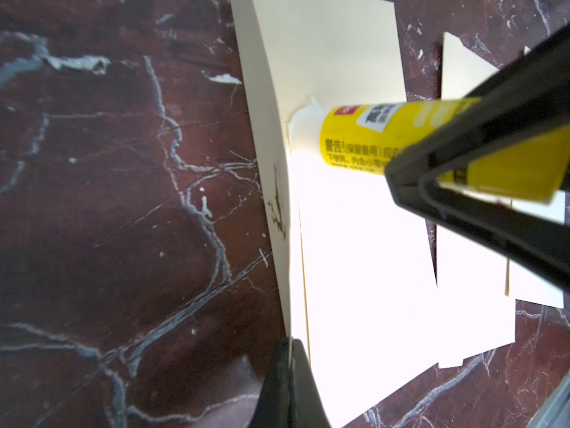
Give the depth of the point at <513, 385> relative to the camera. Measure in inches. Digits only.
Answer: 8.1
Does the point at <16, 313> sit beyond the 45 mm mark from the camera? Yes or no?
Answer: Yes.
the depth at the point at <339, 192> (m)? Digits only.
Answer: 0.134
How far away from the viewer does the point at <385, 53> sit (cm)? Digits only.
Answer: 15.2
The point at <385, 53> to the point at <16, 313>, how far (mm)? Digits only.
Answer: 212
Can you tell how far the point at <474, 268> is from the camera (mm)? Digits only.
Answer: 184
